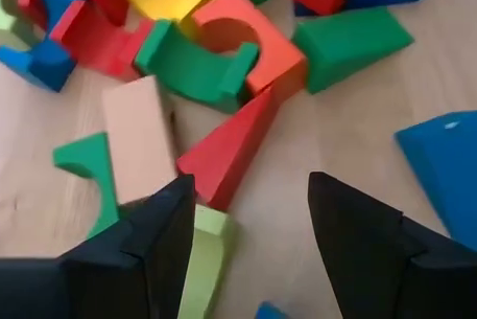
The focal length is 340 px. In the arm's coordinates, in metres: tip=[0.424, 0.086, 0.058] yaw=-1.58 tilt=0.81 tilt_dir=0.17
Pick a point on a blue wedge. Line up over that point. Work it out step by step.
Blue wedge: pixel (466, 183)
Where the gripper would land: (268, 226)
Error right in the image: about 0.084 m
Error up in the image: about 0.012 m
Image right, in the arm's axes = (cos(yaw), sin(yaw)) = (cos(-1.58), sin(-1.58)) = (-0.009, -1.000)
Image up, in the arm's axes = (-sin(yaw), cos(yaw)) = (1.000, -0.009)
Move = error right * image right + error up * image up = 0.084 * (-0.009, -1.000) + 0.012 * (1.000, -0.009) = (0.011, -0.084) m
Goal = tip + move = (0.424, 0.086) + (0.011, -0.084) = (0.435, 0.002) m
Distance to move = sqrt(0.011^2 + (-0.084)^2) = 0.085 m
Already lined up (within 0.02 m)? 0.085 >= 0.02, so no
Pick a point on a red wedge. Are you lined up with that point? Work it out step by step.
Red wedge: pixel (231, 146)
Where the gripper would land: (268, 226)
Error right in the image: about -0.013 m
Error up in the image: about 0.030 m
Image right, in the arm's axes = (cos(yaw), sin(yaw)) = (cos(-1.58), sin(-1.58)) = (-0.009, -1.000)
Image up, in the arm's axes = (-sin(yaw), cos(yaw)) = (1.000, -0.009)
Move = error right * image right + error up * image up = -0.013 * (-0.009, -1.000) + 0.030 * (1.000, -0.009) = (0.030, 0.013) m
Goal = tip + move = (0.424, 0.086) + (0.030, 0.013) = (0.454, 0.099) m
Distance to move = sqrt(0.030^2 + 0.013^2) = 0.033 m
Lined up (within 0.02 m)? 0.033 >= 0.02, so no
